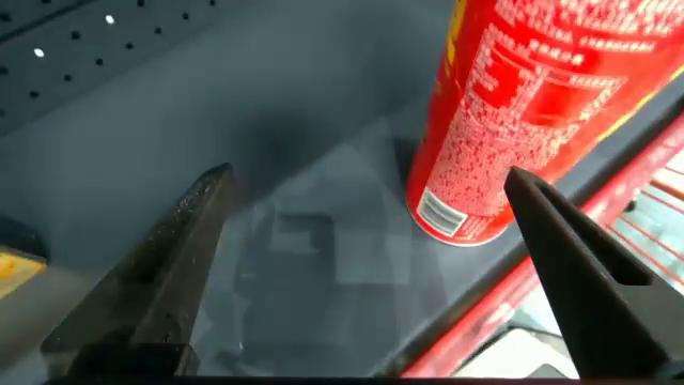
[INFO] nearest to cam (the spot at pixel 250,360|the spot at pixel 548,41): The spot at pixel 548,41
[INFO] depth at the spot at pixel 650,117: 25 centimetres
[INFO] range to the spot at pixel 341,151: 23 centimetres
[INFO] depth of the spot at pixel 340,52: 27 centimetres
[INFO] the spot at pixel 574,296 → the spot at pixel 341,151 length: 17 centimetres
